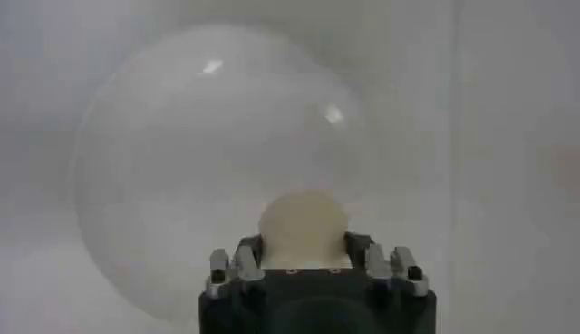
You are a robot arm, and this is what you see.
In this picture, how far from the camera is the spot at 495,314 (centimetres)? 41.8 cm
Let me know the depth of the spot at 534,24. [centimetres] 43.4 cm
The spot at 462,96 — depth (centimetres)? 40.0 cm
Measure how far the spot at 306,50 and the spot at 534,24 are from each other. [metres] 0.375 m
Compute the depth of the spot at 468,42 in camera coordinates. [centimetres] 40.1 cm
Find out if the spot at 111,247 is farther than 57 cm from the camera nope
